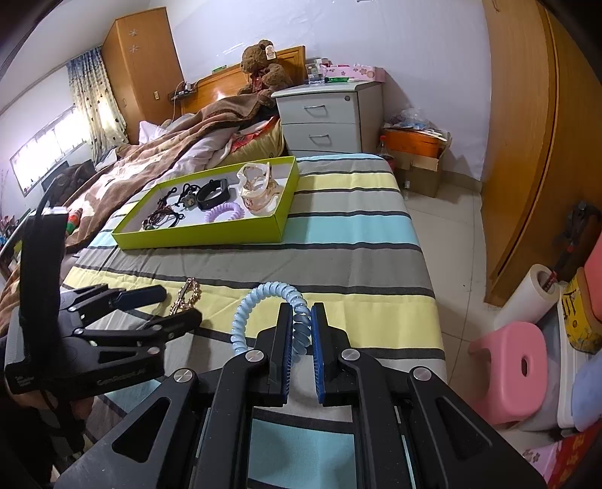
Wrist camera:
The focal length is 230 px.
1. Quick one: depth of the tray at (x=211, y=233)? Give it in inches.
9.3 inches
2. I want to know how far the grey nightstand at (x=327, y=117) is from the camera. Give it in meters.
0.850 meters
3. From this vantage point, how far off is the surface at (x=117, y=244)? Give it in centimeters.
31.2 centimeters
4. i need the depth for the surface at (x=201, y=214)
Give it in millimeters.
305 millimeters
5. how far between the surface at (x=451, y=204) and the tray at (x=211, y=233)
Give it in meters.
1.191 meters
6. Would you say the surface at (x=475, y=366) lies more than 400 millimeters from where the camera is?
yes
